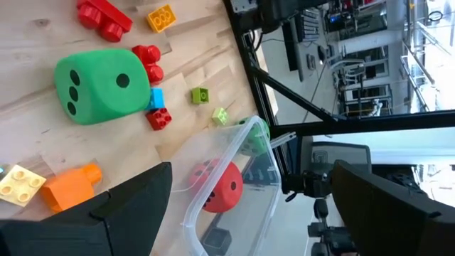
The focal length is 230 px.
[request] Counting pixel columns from the left edge, does the green die at 100,77 come after the middle column?
[reply] no
[request] Would an arrow drawn from the gripper pointing away from the red block at 158,116 aim to the left or right?
[reply] right
[request] If the red block at 158,116 and the green die at 100,77 were slid sideways until both sat on one line of sight from the camera, which would be hidden behind the other, the green die at 100,77 or the red block at 158,116?
[reply] the red block
[request] Is less or more of the red block at 158,116 found on the photo's left half than on its right half?
[reply] more
[request] When painting this scene from back to front, would the red block at 158,116 be painted before the green die at 100,77?
[reply] yes
